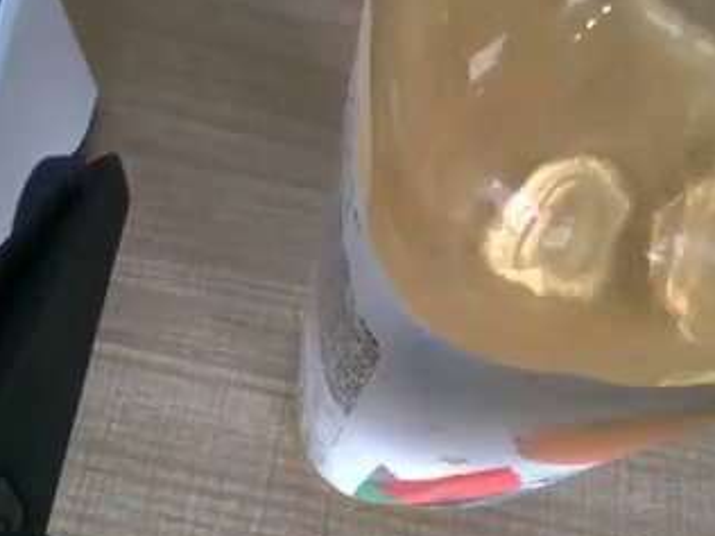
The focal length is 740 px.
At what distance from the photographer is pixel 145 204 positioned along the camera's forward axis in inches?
8.27

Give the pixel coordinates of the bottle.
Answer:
(655, 195)

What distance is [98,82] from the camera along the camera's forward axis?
0.728 feet

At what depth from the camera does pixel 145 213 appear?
209 millimetres

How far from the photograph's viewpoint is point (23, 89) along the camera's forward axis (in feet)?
0.535

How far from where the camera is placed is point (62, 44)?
0.600 ft

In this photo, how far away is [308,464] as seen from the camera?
19.2 centimetres
